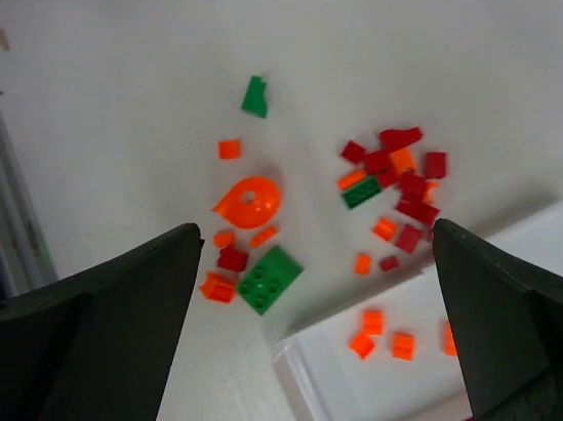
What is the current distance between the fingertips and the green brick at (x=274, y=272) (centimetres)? 18.7 cm
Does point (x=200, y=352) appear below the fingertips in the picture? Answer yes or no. yes
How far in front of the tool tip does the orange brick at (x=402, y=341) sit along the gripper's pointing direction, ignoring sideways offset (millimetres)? 23 mm
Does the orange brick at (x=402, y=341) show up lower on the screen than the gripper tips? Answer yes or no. yes
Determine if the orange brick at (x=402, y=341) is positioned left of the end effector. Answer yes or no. no
